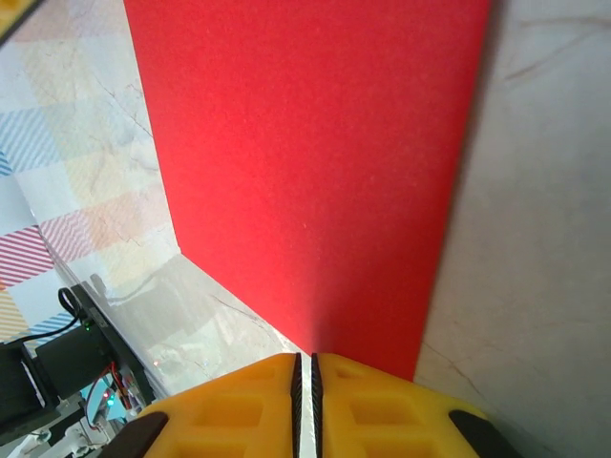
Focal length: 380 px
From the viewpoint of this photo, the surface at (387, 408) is 0.069 m away.
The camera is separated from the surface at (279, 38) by 0.063 m.
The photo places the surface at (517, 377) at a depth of 0.055 m.
